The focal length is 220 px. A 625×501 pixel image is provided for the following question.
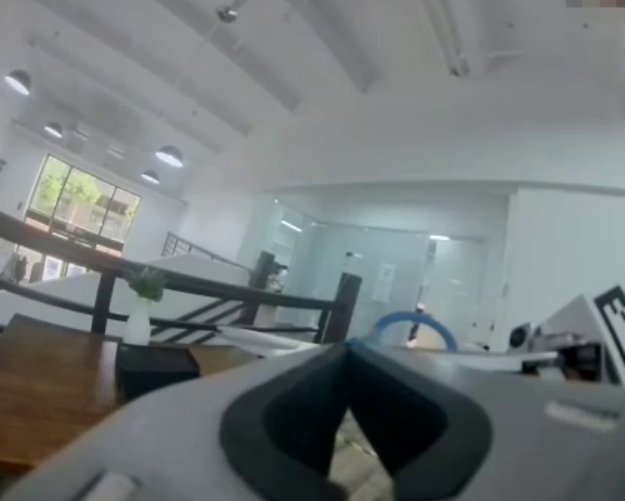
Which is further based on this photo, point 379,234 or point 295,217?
point 295,217

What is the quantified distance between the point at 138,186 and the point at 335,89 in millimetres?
6147

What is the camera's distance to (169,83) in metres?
3.283

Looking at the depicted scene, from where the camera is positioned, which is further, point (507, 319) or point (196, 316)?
point (196, 316)

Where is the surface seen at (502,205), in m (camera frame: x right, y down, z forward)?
(3.144, -0.732, 2.922)

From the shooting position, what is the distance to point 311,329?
5.624 feet

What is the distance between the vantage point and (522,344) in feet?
0.431

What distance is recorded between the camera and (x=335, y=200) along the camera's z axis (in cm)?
513.6

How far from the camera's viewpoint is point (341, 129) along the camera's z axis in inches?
102.46

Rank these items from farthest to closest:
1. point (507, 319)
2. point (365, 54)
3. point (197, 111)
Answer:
point (197, 111), point (365, 54), point (507, 319)

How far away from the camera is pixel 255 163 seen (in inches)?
150.88

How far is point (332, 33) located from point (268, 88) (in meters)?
1.555

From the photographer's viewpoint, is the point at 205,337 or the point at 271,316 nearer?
the point at 205,337

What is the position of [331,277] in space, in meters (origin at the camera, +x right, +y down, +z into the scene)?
(0.388, 0.585, 4.735)

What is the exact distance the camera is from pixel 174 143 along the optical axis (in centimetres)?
523.8

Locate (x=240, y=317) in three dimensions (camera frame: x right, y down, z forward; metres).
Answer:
(-1.001, 0.933, 3.041)

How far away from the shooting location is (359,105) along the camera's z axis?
8.328 ft

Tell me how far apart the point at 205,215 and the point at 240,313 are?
3275 mm

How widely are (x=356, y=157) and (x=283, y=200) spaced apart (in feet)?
8.413

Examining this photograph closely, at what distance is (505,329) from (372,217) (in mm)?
3550

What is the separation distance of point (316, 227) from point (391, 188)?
3.322 metres

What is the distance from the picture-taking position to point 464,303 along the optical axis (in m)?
3.109

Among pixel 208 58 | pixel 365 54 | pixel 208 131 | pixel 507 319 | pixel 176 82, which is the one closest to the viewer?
pixel 507 319
